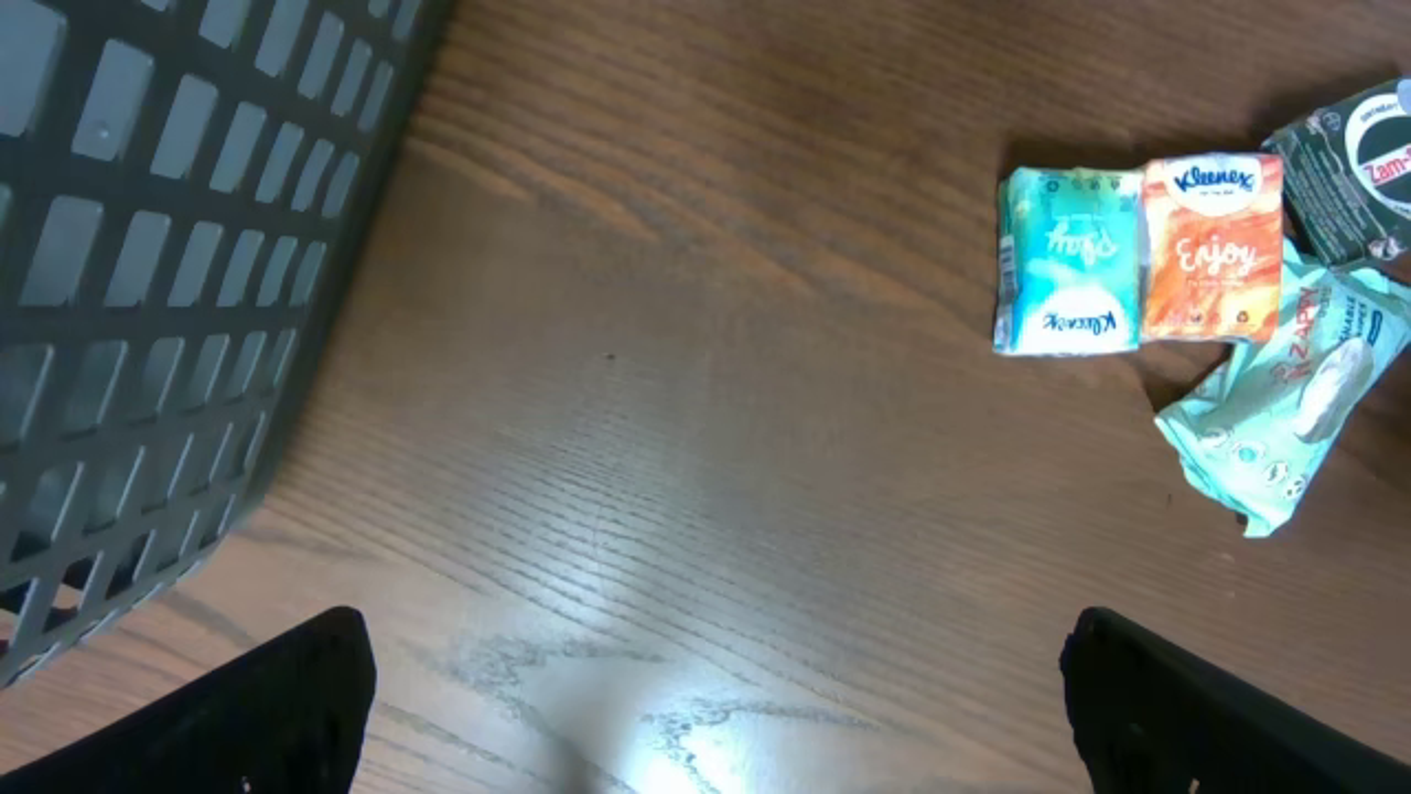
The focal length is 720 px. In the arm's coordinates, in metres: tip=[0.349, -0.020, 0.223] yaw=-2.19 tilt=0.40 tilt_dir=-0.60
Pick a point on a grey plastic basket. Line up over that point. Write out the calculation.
Grey plastic basket: pixel (203, 113)
Where the gripper would land: (714, 443)
Offset right in the picture ~ -0.133 m
Offset up in the picture ~ 0.102 m
Picture right, in the arm's axes = (cos(yaw), sin(yaw)) = (cos(-2.19), sin(-2.19)) = (-0.580, -0.814)
Picture up, in the arm's axes = (-sin(yaw), cos(yaw)) = (0.814, -0.580)
Move = offset right * picture right + offset up * picture up = -0.133 * (-0.580, -0.814) + 0.102 * (0.814, -0.580) = (0.160, 0.049) m
New position = tip + move = (0.349, -0.020) + (0.160, 0.049) = (0.509, 0.029) m
Distance to move = sqrt(0.160**2 + 0.049**2) = 0.167 m
Already lined up (within 0.02 m)? 0.167 >= 0.02, so no
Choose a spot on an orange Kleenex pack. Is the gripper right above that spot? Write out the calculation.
Orange Kleenex pack: pixel (1213, 195)
Where the gripper would land: (714, 443)
Offset right in the picture ~ 0.198 m
Offset up in the picture ~ 0.105 m
Picture right, in the arm's axes = (cos(yaw), sin(yaw)) = (cos(-2.19), sin(-2.19)) = (-0.580, -0.814)
Picture up, in the arm's axes = (-sin(yaw), cos(yaw)) = (0.814, -0.580)
Move = offset right * picture right + offset up * picture up = 0.198 * (-0.580, -0.814) + 0.105 * (0.814, -0.580) = (-0.029, -0.222) m
New position = tip + move = (0.349, -0.020) + (-0.029, -0.222) = (0.320, -0.242) m
Distance to move = sqrt((-0.029)**2 + (-0.222)**2) = 0.224 m
Lined up (within 0.02 m)? 0.224 >= 0.02, so no
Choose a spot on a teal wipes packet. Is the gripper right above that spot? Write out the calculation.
Teal wipes packet: pixel (1070, 210)
Where the gripper would land: (714, 443)
Offset right in the picture ~ 0.141 m
Offset up in the picture ~ 0.099 m
Picture right, in the arm's axes = (cos(yaw), sin(yaw)) = (cos(-2.19), sin(-2.19)) = (-0.580, -0.814)
Picture up, in the arm's axes = (-sin(yaw), cos(yaw)) = (0.814, -0.580)
Move = offset right * picture right + offset up * picture up = 0.141 * (-0.580, -0.814) + 0.099 * (0.814, -0.580) = (-0.001, -0.172) m
New position = tip + move = (0.349, -0.020) + (-0.001, -0.172) = (0.348, -0.192) m
Distance to move = sqrt((-0.001)**2 + (-0.172)**2) = 0.172 m
Lined up (within 0.02 m)? 0.172 >= 0.02, so no
